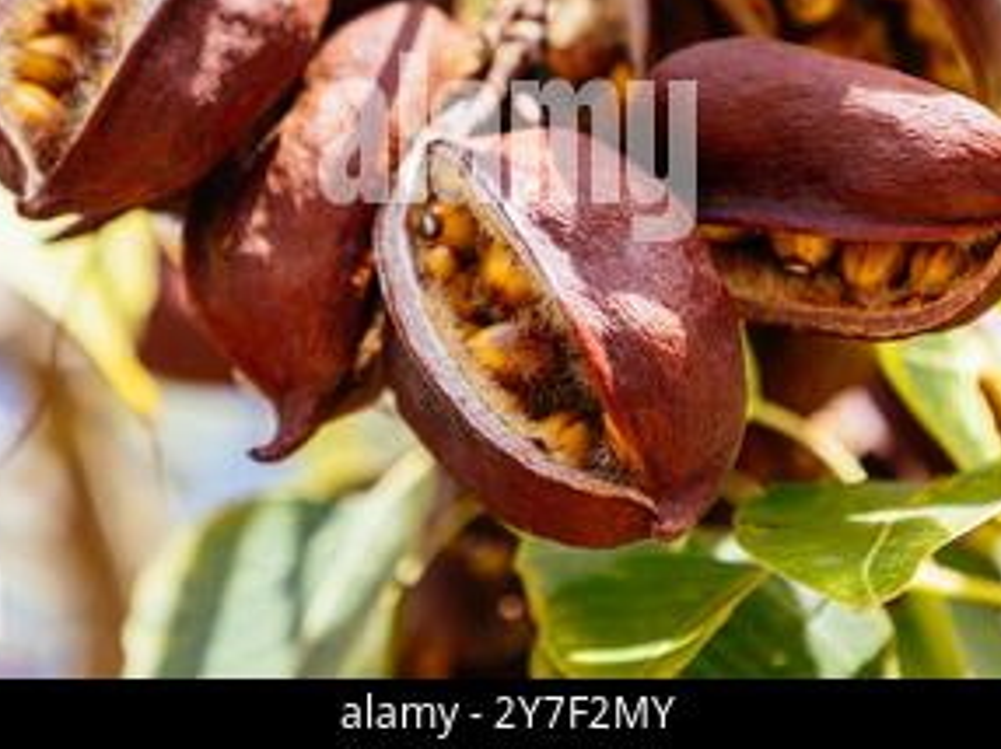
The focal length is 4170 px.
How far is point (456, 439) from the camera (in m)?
0.521
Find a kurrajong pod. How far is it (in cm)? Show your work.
Position in the image: (313, 229)
Edges: (257, 456), (397, 5)
Size in pixels = √((397 − 257)² + (456 − 5)²) = 472 px
True size ≈ 6.1 cm
Distance from the camera = focal length × true size / size in pixels = 4170 × 6.1 / 472 = 53.9 cm
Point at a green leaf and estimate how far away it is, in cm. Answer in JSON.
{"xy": [880, 526], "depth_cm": 54.9}
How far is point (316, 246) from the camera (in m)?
0.536
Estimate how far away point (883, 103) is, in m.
0.522
